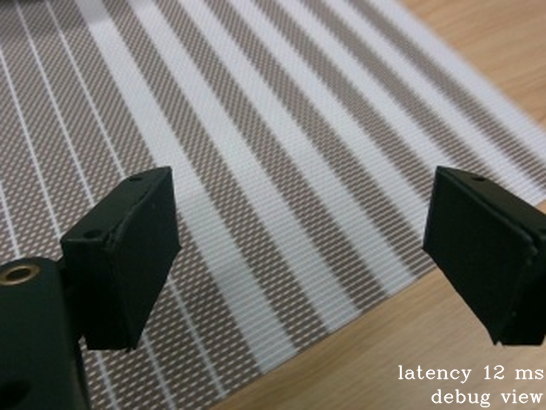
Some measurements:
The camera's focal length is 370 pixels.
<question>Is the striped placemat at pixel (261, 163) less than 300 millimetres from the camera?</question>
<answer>Yes.</answer>
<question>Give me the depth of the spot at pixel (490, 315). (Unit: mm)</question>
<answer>79</answer>
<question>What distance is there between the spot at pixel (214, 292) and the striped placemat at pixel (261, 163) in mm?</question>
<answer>51</answer>
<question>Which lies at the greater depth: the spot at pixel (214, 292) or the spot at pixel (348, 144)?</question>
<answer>spot at pixel (348, 144)</answer>
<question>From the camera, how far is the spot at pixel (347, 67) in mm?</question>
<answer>168</answer>
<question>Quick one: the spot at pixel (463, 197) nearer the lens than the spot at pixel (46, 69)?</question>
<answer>Yes.</answer>
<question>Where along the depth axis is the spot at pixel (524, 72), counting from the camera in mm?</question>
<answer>175</answer>
